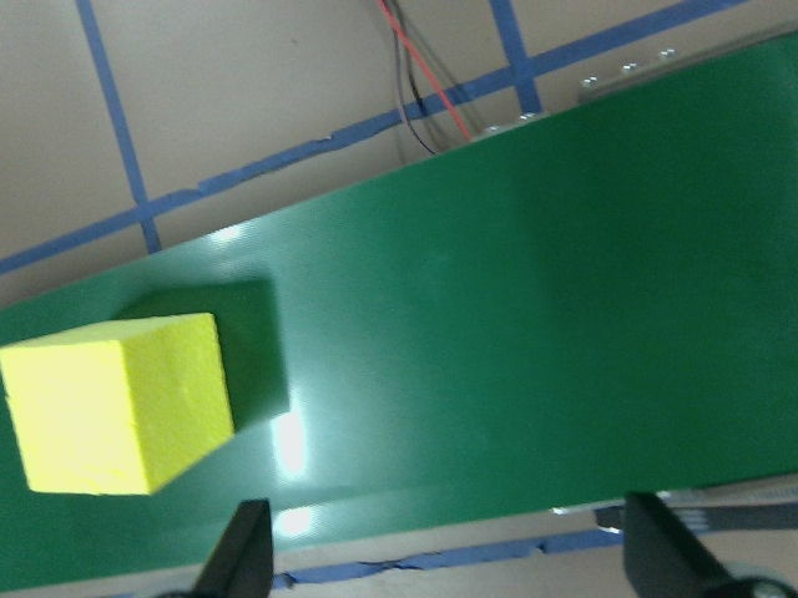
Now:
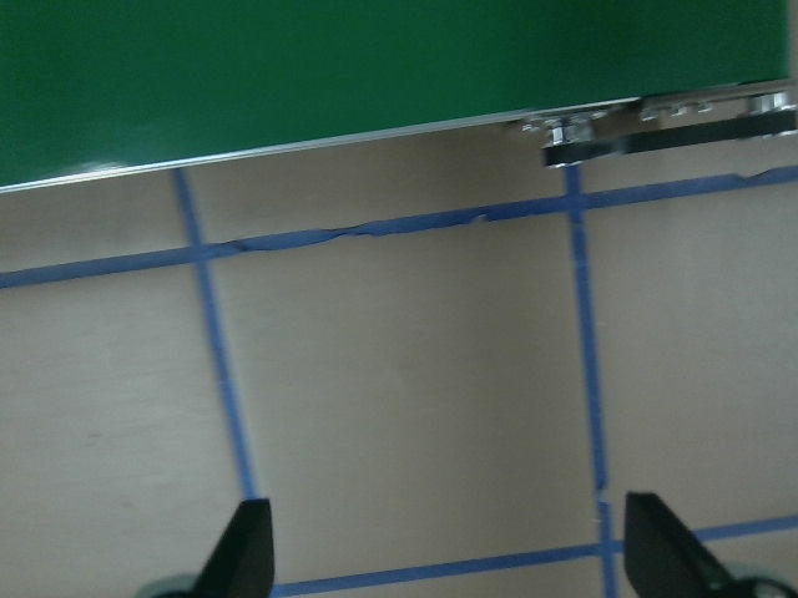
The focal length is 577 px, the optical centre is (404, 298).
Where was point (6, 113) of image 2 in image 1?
[47, 519]
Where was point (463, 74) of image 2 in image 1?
[449, 468]
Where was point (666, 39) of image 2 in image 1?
[702, 411]
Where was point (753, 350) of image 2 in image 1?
out of view
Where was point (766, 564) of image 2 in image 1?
out of view
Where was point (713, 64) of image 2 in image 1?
[778, 437]
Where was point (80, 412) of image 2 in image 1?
out of view
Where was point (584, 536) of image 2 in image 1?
out of view
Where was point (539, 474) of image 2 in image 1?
out of view
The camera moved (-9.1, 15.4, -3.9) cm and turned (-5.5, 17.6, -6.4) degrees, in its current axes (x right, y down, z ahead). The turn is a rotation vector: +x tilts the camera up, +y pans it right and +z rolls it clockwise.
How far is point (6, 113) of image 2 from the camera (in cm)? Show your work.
Same point in image 1: (47, 519)
Lens distortion: small
Corrected for the turn = (47, 519) rotated by (5.5, -17.6, 6.4) degrees = (-276, 451)
Parallax in y = 451 - 113 = 338 px
Pixels from centre = 451 - 298 = 153 px
Depth = (focal length * move down - pixels from centre * move ahead) / parallax = (577 * 15.4 - 153 * (-3.9)) / 338 = (8885.8 - (-596.7)) / 338 = 9482.5 / 338 = 28.1 cm
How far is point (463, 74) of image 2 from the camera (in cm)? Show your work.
Same point in image 1: (449, 468)
Lens distortion: small
Corrected for the turn = (449, 468) rotated by (5.5, -17.6, 6.4) degrees = (254, 407)
Parallax in y = 407 - 74 = 333 px
Pixels from centre = 407 - 298 = 109 px
Depth = (focal length * move down - pixels from centre * move ahead) / parallax = (577 * 15.4 - 109 * (-3.9)) / 333 = (8885.8 - (-425.1)) / 333 = 9310.9 / 333 = 28.0 cm
